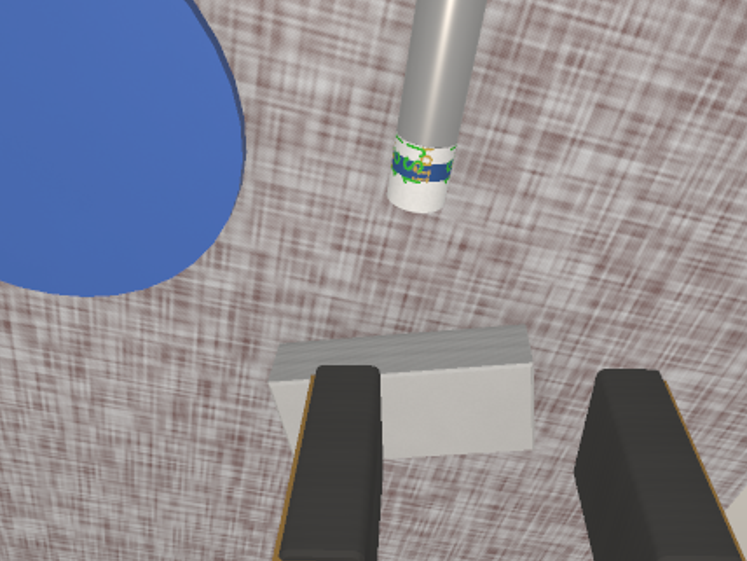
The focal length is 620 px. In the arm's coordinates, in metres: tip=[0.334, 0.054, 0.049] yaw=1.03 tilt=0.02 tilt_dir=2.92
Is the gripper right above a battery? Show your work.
Battery: pixel (435, 88)
Going straight down, the gripper lands at: (461, 195)
Gap right in the image ~ -0.007 m
Gap up in the image ~ 0.032 m
Image right, in the arm's axes = (cos(yaw), sin(yaw)) = (cos(1.03), sin(1.03)) = (0.515, 0.857)
Image up, in the arm's axes = (-sin(yaw), cos(yaw)) = (-0.857, 0.515)
Move = gap right * image right + gap up * image up = -0.007 * (0.515, 0.857) + 0.032 * (-0.857, 0.515) = (-0.031, 0.010) m
Goal = tip + move = (0.334, 0.054) + (-0.031, 0.010) = (0.303, 0.064) m
Distance to move = sqrt((-0.031)**2 + 0.010**2) = 0.033 m
Lined up (within 0.02 m)? 0.033 >= 0.02, so no
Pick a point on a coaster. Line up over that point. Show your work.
Coaster: pixel (35, 84)
Going straight down, the gripper lands at: (461, 195)
Gap right in the image ~ -0.098 m
Gap up in the image ~ 0.029 m
Image right, in the arm's axes = (cos(yaw), sin(yaw)) = (cos(1.03), sin(1.03)) = (0.515, 0.857)
Image up, in the arm's axes = (-sin(yaw), cos(yaw)) = (-0.857, 0.515)
Move = gap right * image right + gap up * image up = -0.098 * (0.515, 0.857) + 0.029 * (-0.857, 0.515) = (-0.075, -0.069) m
Goal = tip + move = (0.334, 0.054) + (-0.075, -0.069) = (0.259, -0.015) m
Distance to move = sqrt((-0.075)**2 + (-0.069)**2) = 0.102 m
Lined up before the move (within 0.02 m)? 0.102 >= 0.02, so no
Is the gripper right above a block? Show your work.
Block: pixel (426, 388)
Going straight down, the gripper lands at: (461, 195)
Gap right in the image ~ -0.007 m
Gap up in the image ~ -0.051 m
Image right, in the arm's axes = (cos(yaw), sin(yaw)) = (cos(1.03), sin(1.03)) = (0.515, 0.857)
Image up, in the arm's axes = (-sin(yaw), cos(yaw)) = (-0.857, 0.515)
Move = gap right * image right + gap up * image up = -0.007 * (0.515, 0.857) + (-0.051) * (-0.857, 0.515) = (0.040, -0.032) m
Goal = tip + move = (0.334, 0.054) + (0.040, -0.032) = (0.374, 0.022) m
Distance to move = sqrt(0.040**2 + (-0.032)**2) = 0.051 m
Lined up (within 0.02 m)? 0.051 >= 0.02, so no
